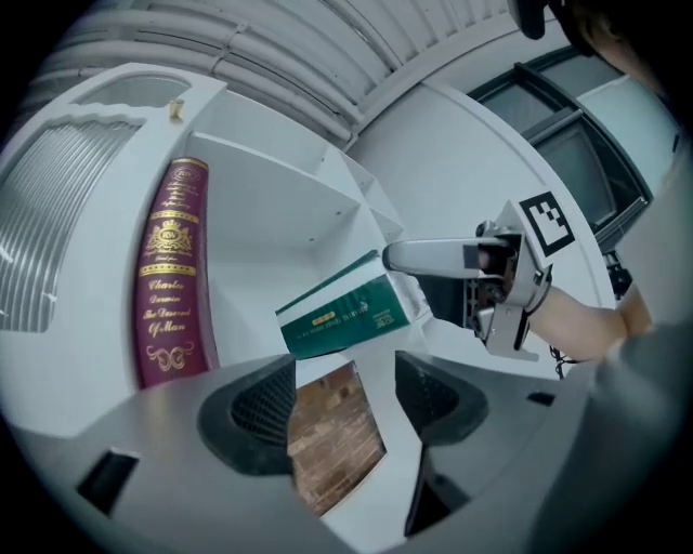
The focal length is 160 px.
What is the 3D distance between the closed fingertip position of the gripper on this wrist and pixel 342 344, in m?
0.05

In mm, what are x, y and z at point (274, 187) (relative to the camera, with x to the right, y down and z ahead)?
(-142, -172, 283)

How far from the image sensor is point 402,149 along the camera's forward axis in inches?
38.02

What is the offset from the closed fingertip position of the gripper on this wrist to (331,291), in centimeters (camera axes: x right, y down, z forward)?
(-2.3, -3.7, 5.1)

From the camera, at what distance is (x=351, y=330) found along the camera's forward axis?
0.483 ft

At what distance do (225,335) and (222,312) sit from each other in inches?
1.98

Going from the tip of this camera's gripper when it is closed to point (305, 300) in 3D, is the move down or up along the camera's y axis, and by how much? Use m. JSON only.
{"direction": "up", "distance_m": 0.026}

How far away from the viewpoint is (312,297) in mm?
172

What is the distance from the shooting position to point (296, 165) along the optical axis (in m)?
0.53

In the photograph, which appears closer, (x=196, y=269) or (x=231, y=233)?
(x=196, y=269)

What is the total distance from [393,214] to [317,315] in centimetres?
63.2

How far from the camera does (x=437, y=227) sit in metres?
0.86

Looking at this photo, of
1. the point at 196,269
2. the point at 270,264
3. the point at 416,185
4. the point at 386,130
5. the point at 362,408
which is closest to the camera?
the point at 196,269

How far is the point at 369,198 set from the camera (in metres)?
0.74

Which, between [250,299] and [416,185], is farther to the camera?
[416,185]

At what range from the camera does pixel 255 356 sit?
11.83 inches

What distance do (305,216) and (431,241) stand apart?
347mm

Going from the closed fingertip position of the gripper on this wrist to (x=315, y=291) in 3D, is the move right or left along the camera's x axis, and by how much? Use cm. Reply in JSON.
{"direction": "left", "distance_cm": 4.1}

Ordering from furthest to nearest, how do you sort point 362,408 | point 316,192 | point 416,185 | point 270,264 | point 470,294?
1. point 416,185
2. point 362,408
3. point 270,264
4. point 316,192
5. point 470,294

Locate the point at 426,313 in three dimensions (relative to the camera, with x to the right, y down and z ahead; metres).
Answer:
(0.204, 0.098, 0.394)

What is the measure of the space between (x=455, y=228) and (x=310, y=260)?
31.38 inches

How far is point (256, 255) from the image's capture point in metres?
0.40

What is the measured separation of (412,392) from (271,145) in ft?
2.20

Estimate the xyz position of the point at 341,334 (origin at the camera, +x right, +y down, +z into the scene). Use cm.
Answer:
(-0.5, 5.8, 15.3)

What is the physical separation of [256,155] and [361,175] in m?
0.58

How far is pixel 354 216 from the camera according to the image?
435mm

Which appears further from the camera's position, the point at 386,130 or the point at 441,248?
the point at 386,130
